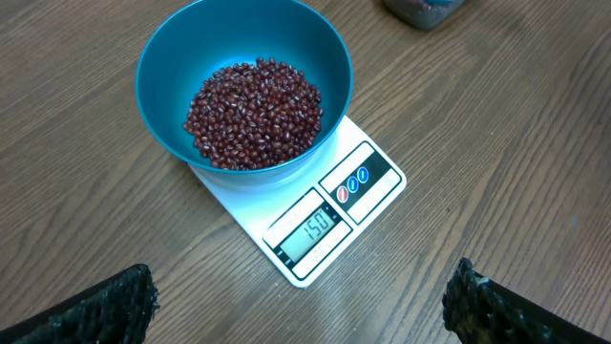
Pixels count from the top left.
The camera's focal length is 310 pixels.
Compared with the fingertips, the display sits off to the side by 8 mm to the right.
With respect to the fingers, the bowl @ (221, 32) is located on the left.
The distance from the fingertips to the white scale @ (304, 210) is 197 mm.
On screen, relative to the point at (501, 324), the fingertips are higher.
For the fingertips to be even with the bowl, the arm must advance 246 mm.
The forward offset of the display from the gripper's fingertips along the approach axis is 166 mm.
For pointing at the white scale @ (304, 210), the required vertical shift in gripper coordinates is down.
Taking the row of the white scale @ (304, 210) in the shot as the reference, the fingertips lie below it.
